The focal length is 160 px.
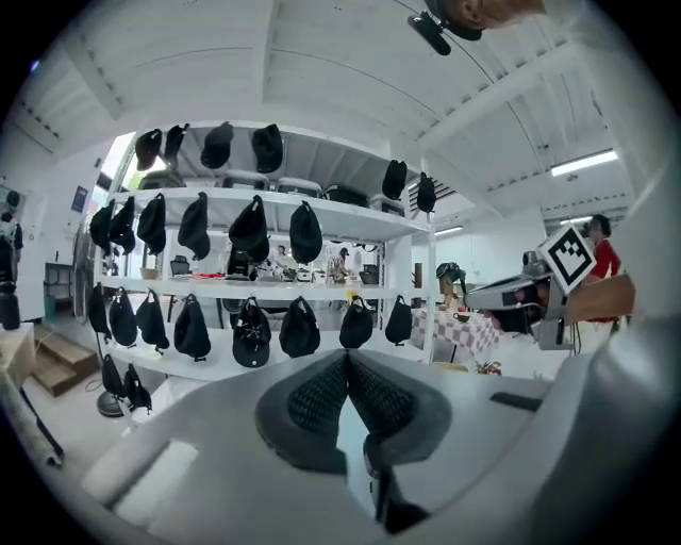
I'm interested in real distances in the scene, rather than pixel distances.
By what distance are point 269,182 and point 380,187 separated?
0.895 meters

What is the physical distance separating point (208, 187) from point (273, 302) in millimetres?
1181

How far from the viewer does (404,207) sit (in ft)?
4.205

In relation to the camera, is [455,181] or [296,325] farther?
[455,181]

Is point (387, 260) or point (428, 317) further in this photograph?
point (387, 260)

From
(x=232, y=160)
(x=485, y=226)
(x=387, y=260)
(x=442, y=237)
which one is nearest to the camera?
(x=232, y=160)

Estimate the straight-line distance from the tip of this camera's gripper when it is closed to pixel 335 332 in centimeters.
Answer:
126.9

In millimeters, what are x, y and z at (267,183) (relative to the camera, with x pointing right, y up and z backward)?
(-450, 518, -841)

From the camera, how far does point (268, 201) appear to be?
2.092 feet

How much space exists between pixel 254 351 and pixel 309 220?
601 mm

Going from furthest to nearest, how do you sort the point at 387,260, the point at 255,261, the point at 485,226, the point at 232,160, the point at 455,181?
the point at 485,226 → the point at 455,181 → the point at 387,260 → the point at 232,160 → the point at 255,261

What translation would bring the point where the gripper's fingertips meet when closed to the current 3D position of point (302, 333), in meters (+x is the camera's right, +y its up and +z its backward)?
(-0.170, -0.203, -0.502)

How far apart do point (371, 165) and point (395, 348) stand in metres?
1.282

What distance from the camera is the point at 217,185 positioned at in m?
0.707

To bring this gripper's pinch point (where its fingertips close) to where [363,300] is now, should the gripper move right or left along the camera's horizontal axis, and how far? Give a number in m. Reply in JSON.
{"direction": "right", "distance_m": 0.092}

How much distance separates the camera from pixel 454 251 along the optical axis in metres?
4.055

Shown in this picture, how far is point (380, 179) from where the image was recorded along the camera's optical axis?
1.155 m

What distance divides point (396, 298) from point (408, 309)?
0.086 m

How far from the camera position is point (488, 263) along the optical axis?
3.207 metres

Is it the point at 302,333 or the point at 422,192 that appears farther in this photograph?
the point at 422,192

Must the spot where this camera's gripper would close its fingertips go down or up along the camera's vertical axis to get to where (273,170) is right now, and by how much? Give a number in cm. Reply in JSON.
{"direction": "up", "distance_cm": 51.8}

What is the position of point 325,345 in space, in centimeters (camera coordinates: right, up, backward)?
(-12.0, -50.5, -101.5)

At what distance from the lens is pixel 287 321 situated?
600 millimetres

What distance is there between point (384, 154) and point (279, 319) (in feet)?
5.250

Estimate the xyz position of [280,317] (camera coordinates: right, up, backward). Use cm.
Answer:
(-60.1, -45.7, -145.1)

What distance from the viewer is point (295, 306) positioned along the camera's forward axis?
0.633 m

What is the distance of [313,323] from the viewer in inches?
25.42
